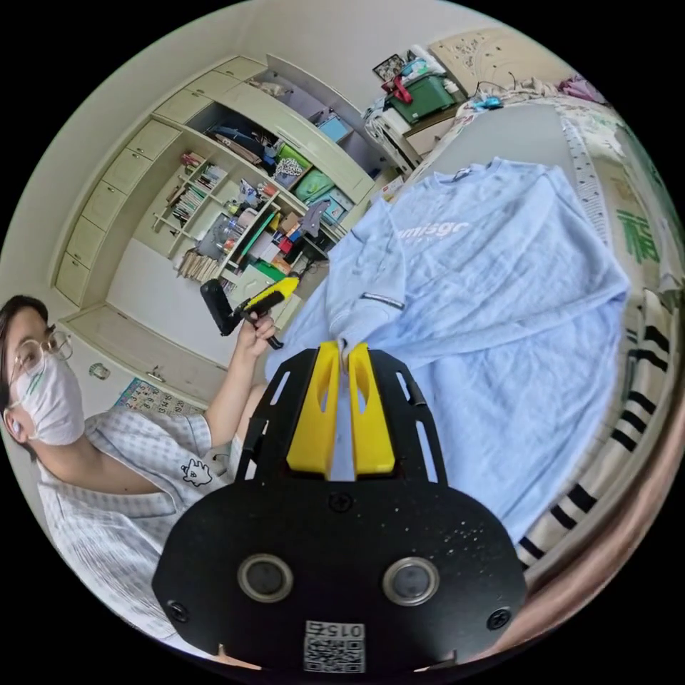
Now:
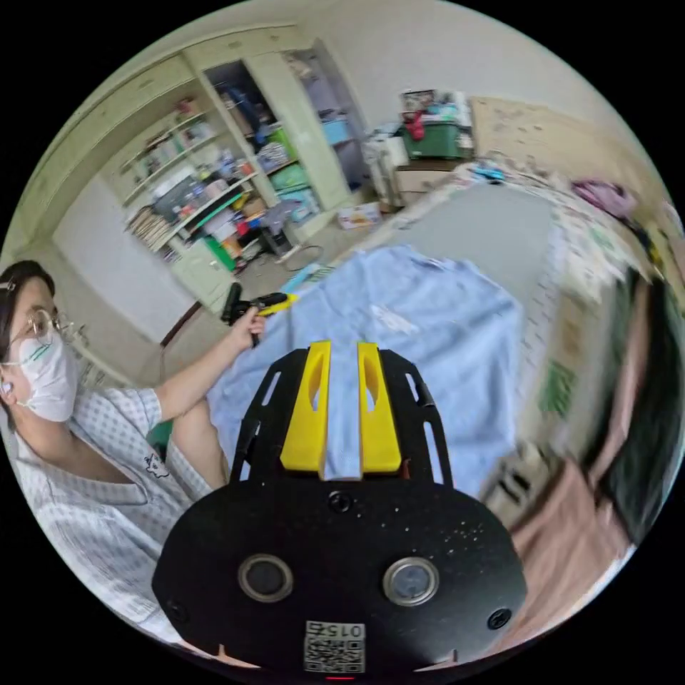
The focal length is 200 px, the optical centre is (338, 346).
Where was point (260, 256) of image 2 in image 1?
[310, 266]
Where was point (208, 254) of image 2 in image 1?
[261, 276]
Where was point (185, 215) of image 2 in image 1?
[228, 249]
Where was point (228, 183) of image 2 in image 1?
[258, 209]
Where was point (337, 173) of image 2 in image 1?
[355, 166]
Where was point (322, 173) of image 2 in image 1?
[340, 171]
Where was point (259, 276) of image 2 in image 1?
[312, 284]
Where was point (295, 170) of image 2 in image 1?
[315, 176]
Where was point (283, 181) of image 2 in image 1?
[307, 190]
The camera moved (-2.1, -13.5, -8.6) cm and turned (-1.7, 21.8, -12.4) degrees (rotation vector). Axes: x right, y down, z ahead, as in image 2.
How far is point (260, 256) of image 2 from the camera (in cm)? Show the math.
Same point in image 1: (310, 266)
Lens distortion: too large to triangulate
Depth ~ 230.5 cm
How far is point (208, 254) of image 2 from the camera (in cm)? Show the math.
Same point in image 1: (261, 276)
Lens distortion: too large to triangulate
Depth ~ 167.4 cm
